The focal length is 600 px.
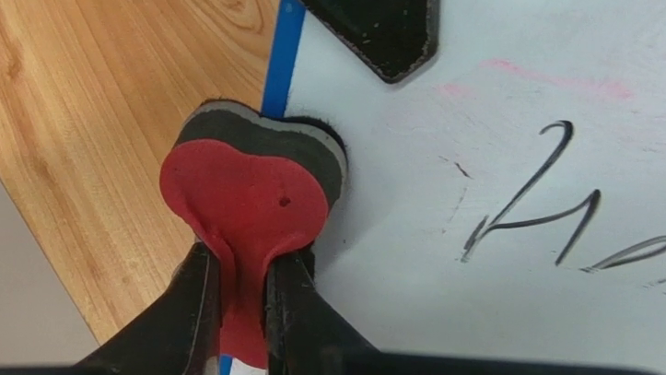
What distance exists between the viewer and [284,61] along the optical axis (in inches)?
5.14

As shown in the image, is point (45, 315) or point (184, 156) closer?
point (184, 156)

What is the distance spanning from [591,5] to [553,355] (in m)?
0.09

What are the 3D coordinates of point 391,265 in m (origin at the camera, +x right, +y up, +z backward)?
(0.014, -0.020, -0.158)

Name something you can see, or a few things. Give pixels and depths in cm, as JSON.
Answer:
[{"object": "red eraser", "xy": [252, 190], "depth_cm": 12.3}, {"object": "board", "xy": [613, 95], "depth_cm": 12.1}]

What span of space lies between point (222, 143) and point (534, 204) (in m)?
0.07

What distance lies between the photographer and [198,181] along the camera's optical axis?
12.2 cm

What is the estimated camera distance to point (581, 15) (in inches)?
4.43

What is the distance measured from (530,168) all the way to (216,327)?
0.247 ft

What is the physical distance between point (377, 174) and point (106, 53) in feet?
0.65

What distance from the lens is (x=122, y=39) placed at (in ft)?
0.94

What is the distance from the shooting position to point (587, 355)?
0.536 feet

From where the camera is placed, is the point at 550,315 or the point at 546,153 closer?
the point at 546,153

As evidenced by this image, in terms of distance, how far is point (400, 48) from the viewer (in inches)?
4.50

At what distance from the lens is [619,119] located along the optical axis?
0.408 feet

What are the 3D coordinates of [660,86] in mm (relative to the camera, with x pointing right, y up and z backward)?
(59, 19, -118)

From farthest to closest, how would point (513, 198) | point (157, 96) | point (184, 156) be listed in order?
point (157, 96) > point (513, 198) > point (184, 156)

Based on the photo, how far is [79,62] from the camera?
0.922 ft
